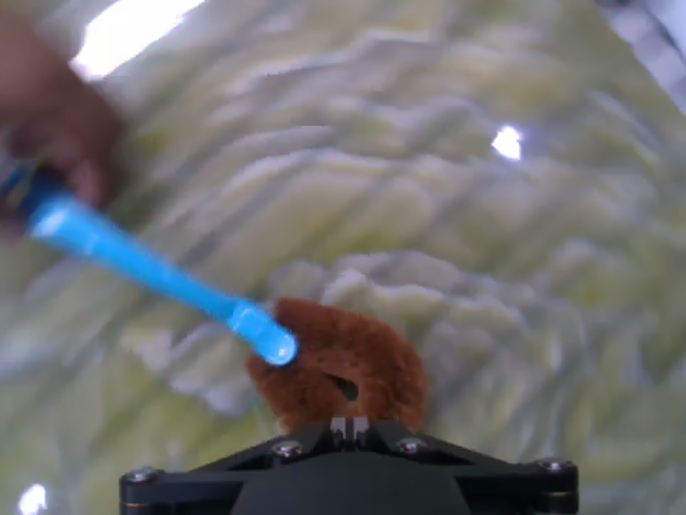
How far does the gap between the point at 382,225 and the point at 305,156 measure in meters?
0.060

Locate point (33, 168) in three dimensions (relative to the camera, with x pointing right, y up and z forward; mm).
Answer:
(-155, 45, 331)

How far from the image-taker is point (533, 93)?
0.384 meters

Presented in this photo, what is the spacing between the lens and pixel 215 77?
37.4cm

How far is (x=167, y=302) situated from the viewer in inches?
14.63

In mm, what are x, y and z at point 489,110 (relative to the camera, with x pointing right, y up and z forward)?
(88, 87, 383)

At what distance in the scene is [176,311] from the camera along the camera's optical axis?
372 mm

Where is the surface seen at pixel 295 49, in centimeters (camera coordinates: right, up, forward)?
(-2.8, 12.1, 37.6)

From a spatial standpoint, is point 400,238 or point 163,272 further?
point 400,238

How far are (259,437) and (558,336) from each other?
0.609 ft

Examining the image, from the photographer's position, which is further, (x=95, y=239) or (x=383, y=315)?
(x=383, y=315)

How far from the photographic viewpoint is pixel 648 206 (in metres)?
0.388

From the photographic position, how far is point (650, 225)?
38.8 centimetres

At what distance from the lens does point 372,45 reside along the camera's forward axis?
0.379 meters

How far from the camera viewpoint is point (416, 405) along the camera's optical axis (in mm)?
352

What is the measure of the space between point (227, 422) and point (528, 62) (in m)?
0.276

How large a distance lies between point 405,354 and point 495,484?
239 millimetres

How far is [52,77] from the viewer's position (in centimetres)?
30.2

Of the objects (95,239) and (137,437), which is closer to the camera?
(95,239)

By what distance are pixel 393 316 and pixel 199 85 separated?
175mm

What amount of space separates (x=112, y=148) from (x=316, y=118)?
0.113m
